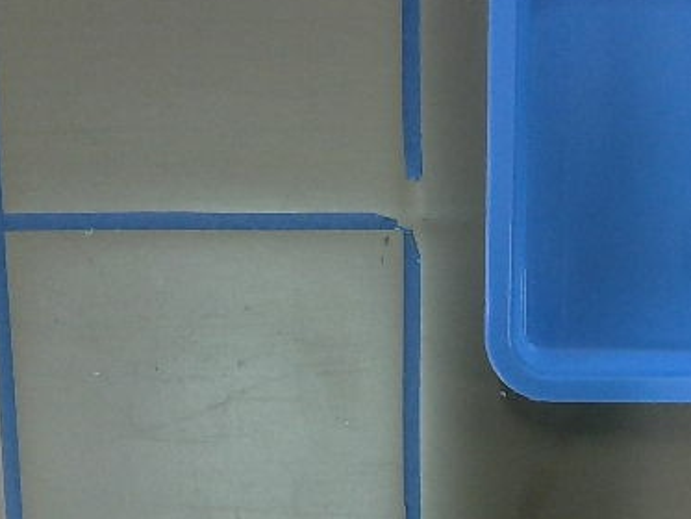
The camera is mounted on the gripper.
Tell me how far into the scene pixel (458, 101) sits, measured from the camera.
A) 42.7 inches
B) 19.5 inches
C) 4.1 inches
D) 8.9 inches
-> B)
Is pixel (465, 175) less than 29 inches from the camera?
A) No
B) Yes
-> B)
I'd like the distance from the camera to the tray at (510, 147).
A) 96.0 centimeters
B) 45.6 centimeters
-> B)
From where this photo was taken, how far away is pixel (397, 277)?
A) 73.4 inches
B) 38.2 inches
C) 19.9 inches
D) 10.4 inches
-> C)
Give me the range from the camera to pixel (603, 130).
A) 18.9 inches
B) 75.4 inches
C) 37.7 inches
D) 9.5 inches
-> A)
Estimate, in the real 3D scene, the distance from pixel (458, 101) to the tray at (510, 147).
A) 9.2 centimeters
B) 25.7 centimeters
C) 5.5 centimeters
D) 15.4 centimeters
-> C)
